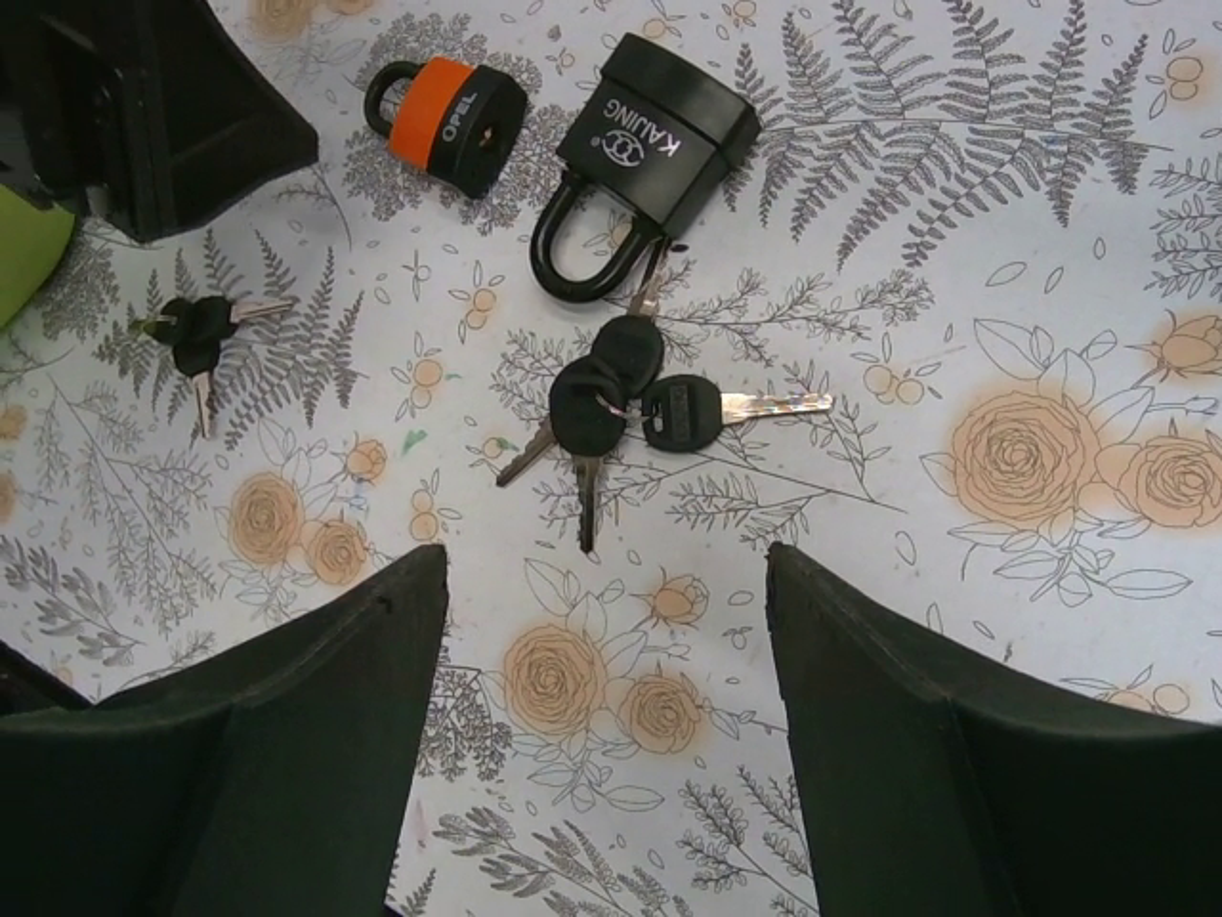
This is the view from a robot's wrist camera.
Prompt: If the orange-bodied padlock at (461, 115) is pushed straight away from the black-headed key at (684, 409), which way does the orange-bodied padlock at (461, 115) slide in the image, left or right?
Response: left

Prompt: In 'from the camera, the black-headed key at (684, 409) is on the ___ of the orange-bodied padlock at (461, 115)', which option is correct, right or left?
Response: right

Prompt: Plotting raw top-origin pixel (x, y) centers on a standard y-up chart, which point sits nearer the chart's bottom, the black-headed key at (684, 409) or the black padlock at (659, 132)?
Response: the black padlock

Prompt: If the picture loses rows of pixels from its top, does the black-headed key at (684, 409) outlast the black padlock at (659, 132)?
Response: yes

